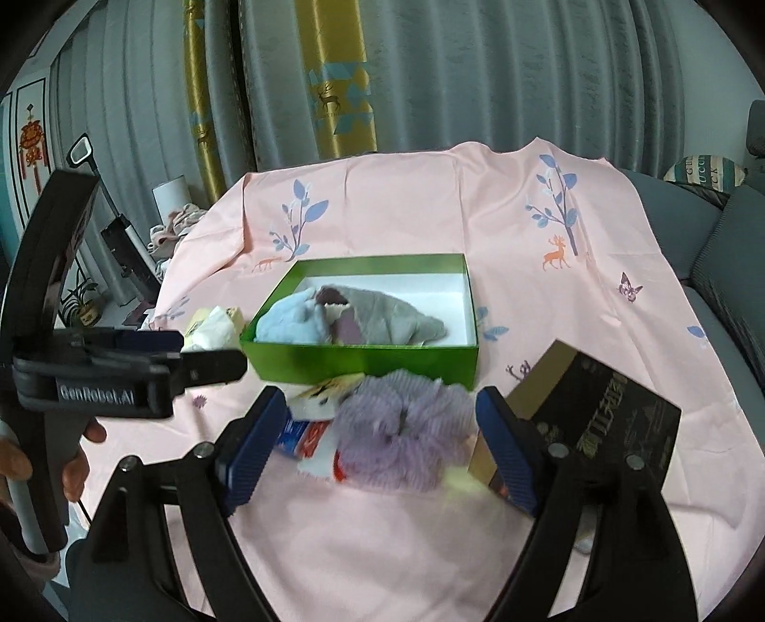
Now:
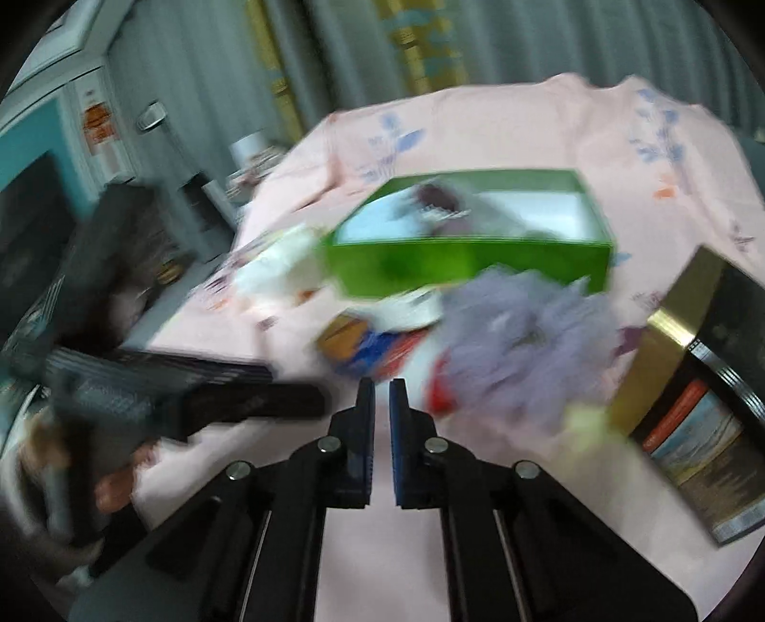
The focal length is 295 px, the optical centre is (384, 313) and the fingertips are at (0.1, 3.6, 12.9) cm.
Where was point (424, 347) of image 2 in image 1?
[327, 437]
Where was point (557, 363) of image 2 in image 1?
[425, 444]
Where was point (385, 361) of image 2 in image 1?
[302, 443]
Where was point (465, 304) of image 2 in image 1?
[349, 415]
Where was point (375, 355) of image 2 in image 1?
[294, 438]
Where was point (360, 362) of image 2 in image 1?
[283, 444]
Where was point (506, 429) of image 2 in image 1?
[394, 491]
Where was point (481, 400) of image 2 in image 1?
[371, 477]
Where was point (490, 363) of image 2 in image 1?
[371, 459]
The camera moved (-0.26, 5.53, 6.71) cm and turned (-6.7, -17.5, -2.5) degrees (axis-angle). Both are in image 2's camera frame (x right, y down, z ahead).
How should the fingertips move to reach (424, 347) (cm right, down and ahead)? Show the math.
In image 1: (327, 437)
Lens distortion: too large to triangulate
Depth ≈ 18.9 cm
Right of the camera = (x − centre x) × depth ÷ focal length = (424 − 384) × 18.9 ÷ 295 = 2.6 cm
Down from the camera = (y − centre y) × depth ÷ focal length = (347 − 313) × 18.9 ÷ 295 = 2.2 cm
Offset = (right, down, depth) − fingertips = (2.6, 2.2, 18.9) − (0.1, 3.6, 12.9) = (2.5, -1.4, 6.0) cm
Would closing now pinch that exact spot? no
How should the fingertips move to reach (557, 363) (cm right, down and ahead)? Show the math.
In image 1: (425, 444)
Lens distortion: too large to triangulate
Depth ≈ 14.3 cm
Right of the camera ≈ 9.7 cm
Down from the camera ≈ 2.8 cm
Offset = (right, down, depth) − fingertips = (9.7, 2.8, 14.3) − (0.1, 3.6, 12.9) = (9.6, -0.8, 1.4) cm
Would closing now pinch that exact spot? no
